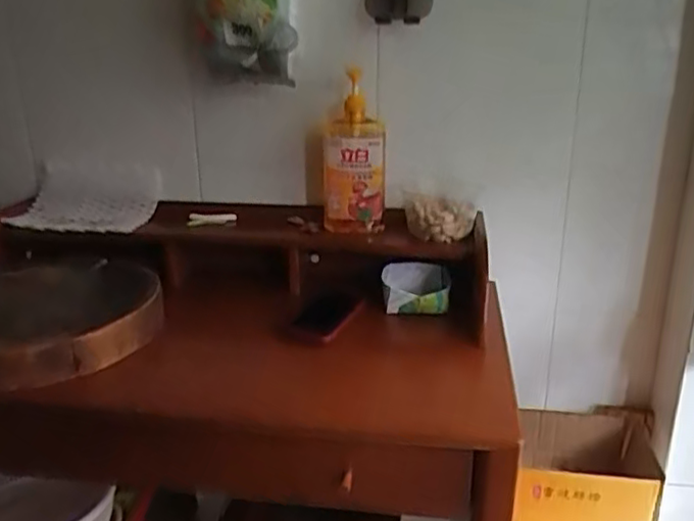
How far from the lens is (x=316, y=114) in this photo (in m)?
1.13

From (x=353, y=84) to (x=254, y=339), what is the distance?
0.43 metres

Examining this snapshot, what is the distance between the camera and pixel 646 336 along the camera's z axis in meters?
1.37

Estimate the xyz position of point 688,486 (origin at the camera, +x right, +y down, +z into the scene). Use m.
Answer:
(0.604, 0.400, 1.182)

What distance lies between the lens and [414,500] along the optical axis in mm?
795

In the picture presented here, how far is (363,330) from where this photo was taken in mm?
1086

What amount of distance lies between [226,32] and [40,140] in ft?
1.54

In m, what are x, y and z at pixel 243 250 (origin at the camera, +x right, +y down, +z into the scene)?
(-0.178, -0.017, 1.149)

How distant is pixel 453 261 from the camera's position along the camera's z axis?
3.552 ft

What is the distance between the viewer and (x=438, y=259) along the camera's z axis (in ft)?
3.65

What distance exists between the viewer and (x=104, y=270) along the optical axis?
1.12 metres

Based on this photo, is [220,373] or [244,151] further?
[244,151]

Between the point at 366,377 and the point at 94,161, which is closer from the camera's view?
the point at 366,377

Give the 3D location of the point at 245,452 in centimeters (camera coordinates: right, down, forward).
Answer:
(-12.4, 23.3, 81.2)

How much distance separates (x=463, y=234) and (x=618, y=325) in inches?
22.61

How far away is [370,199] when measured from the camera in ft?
3.62

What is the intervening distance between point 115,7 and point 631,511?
1211 mm

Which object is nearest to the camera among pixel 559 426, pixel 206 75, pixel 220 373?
pixel 220 373

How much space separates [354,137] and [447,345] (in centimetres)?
36.4

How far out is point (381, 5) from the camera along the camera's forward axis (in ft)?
3.52

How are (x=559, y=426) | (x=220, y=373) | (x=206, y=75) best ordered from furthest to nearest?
(x=559, y=426)
(x=206, y=75)
(x=220, y=373)

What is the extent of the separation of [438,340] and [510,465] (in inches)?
13.02

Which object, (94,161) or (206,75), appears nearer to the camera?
(206,75)
